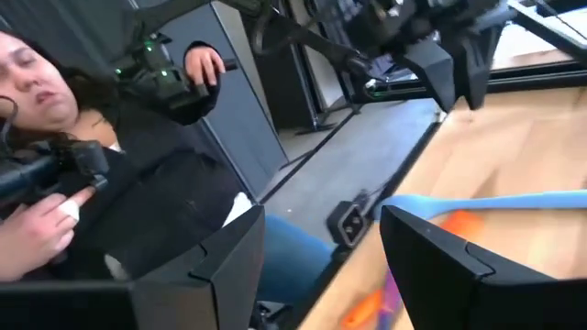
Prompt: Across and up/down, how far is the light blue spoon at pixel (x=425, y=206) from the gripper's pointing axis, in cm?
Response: Right: 16.5 centimeters and down: 14.5 centimeters.

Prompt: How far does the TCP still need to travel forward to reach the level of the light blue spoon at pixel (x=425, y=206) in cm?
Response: About 27.2 centimeters.

